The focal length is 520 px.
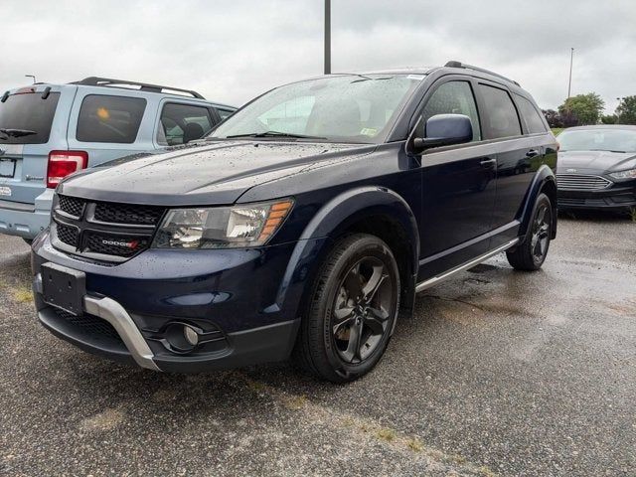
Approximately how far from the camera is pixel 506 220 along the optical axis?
418 cm

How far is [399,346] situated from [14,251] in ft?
15.0

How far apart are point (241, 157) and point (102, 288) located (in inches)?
37.2

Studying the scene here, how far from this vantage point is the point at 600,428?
2.28m

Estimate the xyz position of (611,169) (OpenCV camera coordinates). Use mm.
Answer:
(4553, -1071, 8000)

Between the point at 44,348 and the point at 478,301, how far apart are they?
3086 mm

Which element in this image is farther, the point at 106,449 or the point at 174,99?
the point at 174,99

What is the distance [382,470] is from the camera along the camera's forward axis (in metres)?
1.98

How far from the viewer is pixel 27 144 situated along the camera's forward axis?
4457 mm

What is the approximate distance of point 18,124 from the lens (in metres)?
4.62

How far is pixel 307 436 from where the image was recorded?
2.20 metres

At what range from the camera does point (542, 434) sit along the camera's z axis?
7.30 ft

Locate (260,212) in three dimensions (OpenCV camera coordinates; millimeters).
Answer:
(-240, -110, 2164)

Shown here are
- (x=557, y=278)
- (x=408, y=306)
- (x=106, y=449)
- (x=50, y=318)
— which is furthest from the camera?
(x=557, y=278)

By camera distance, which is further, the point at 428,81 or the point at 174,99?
the point at 174,99

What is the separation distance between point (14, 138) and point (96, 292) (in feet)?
10.4

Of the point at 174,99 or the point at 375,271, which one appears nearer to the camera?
the point at 375,271

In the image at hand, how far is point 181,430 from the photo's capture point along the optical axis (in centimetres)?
224

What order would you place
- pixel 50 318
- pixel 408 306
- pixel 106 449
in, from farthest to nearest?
pixel 408 306 > pixel 50 318 > pixel 106 449

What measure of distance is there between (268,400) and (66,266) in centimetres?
112

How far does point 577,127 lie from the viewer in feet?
32.9

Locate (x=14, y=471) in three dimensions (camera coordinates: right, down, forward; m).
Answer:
(-1.15, 0.89, 1.96)

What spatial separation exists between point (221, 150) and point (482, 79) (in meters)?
2.25
